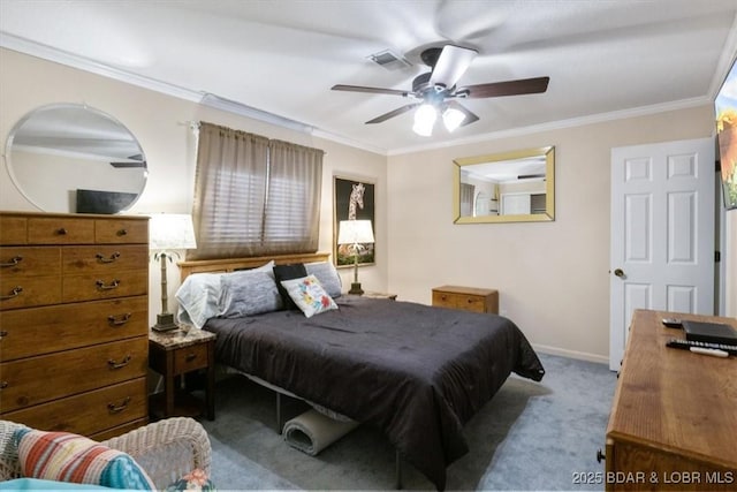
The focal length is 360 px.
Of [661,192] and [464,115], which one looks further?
[661,192]

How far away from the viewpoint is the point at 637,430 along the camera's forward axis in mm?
892

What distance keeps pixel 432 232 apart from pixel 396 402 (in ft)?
10.6

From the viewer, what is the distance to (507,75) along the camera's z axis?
8.92 feet

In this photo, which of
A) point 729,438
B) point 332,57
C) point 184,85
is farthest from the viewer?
point 184,85

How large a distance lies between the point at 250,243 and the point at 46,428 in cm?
192

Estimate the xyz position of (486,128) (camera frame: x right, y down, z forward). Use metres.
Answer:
(1.33, -1.32, 4.07)

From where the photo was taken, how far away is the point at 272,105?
337 cm

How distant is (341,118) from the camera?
3.71 metres

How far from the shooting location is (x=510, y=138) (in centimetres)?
418

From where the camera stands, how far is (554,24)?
2.05 meters

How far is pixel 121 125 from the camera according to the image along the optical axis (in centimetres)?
267

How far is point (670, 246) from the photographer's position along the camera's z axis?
3164 mm

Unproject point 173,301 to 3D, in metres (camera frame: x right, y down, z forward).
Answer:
(-1.59, 0.45, 2.96)

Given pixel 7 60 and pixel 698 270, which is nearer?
pixel 7 60

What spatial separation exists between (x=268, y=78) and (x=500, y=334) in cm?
260

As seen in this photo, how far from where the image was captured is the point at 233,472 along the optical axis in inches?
80.3

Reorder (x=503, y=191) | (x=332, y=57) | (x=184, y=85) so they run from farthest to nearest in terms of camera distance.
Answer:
(x=503, y=191)
(x=184, y=85)
(x=332, y=57)

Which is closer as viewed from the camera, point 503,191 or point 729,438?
point 729,438

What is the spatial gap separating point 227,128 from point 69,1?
1415 millimetres

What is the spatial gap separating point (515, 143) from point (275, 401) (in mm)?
3642

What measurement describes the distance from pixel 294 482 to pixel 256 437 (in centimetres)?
55

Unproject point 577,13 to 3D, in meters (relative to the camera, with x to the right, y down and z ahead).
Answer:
(1.12, -1.25, 1.95)
